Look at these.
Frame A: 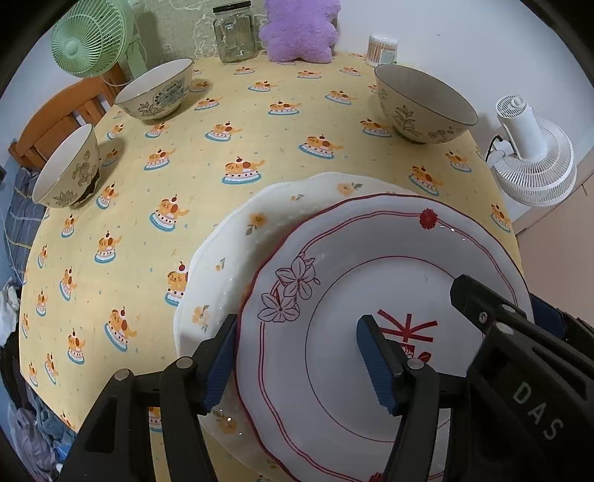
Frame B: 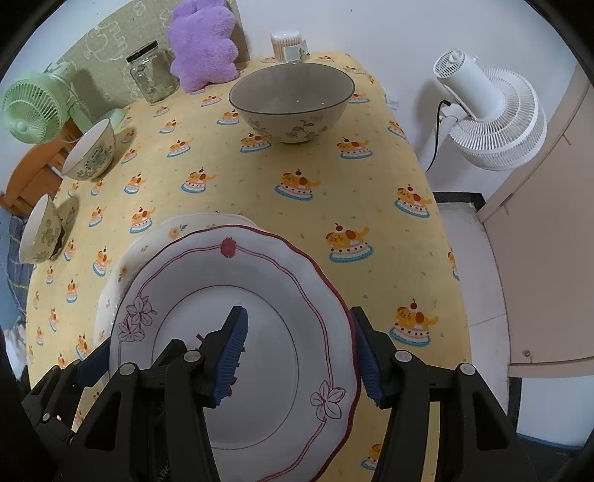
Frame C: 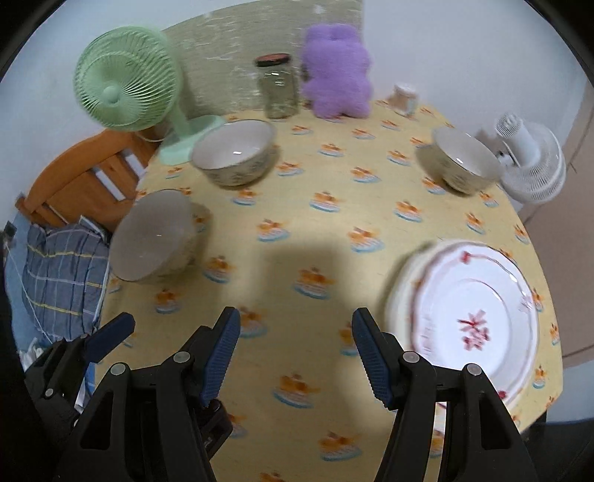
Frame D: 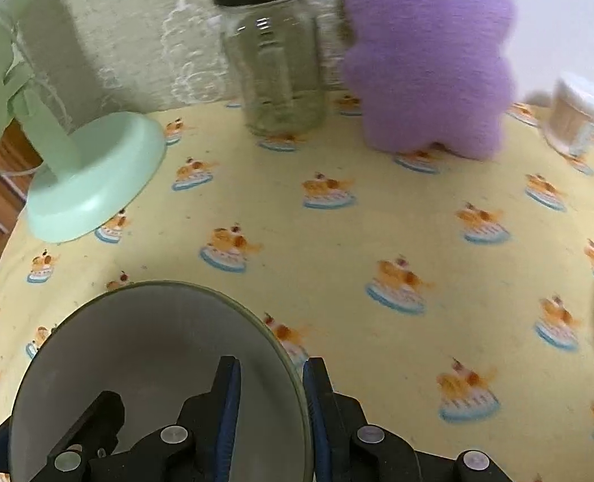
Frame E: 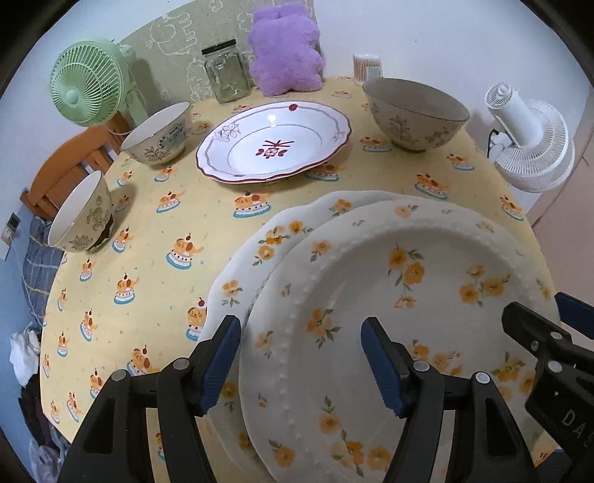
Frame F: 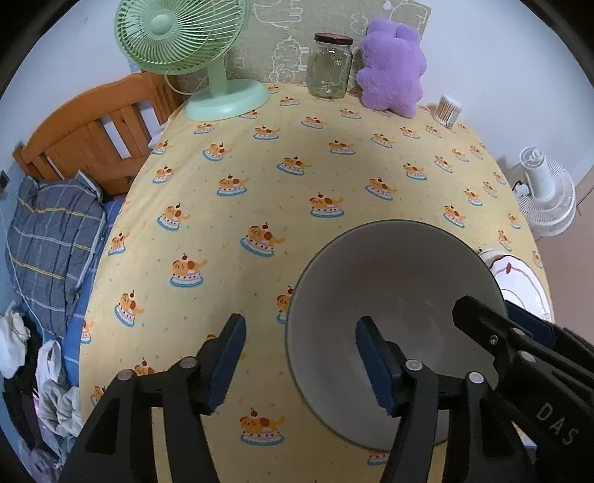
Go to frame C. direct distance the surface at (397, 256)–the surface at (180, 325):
269 mm
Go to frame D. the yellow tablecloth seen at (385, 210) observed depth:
238 mm
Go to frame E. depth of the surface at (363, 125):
265 mm
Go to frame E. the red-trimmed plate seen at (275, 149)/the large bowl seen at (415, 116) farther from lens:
The red-trimmed plate
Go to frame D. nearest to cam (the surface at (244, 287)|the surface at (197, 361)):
The surface at (197, 361)
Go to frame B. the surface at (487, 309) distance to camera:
775 mm
